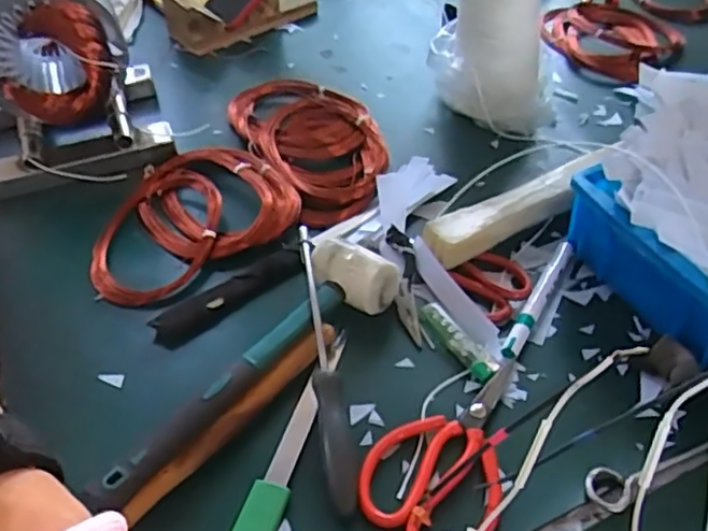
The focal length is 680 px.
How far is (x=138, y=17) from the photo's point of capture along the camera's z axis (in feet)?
3.198

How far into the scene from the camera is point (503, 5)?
0.691 metres

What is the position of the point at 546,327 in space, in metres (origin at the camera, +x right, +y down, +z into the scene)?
(0.159, 0.051, 0.564)

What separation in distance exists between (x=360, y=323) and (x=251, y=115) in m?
0.325

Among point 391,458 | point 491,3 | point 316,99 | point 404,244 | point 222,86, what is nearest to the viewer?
point 391,458

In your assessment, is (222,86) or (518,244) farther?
(222,86)

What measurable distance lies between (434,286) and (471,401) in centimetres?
11.9

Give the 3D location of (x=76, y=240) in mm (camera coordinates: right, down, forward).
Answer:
(-289, -26, 712)

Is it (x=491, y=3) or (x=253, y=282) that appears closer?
(x=253, y=282)

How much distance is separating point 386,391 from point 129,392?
20.2 cm

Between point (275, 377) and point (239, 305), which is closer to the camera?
point (275, 377)

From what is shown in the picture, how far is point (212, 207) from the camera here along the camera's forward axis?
0.691 m

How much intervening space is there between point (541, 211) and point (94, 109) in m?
0.468

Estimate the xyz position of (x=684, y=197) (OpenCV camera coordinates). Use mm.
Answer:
(266, -55, 550)

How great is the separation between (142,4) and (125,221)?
455mm

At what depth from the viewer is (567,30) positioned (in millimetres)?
916

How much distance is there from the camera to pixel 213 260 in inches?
24.49

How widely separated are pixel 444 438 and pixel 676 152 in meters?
0.312

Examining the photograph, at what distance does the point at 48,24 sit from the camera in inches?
25.06

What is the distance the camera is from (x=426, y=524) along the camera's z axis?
442 millimetres

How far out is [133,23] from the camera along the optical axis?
97.3 centimetres

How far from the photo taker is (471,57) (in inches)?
29.28

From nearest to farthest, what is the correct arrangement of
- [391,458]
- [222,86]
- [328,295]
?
[391,458], [328,295], [222,86]
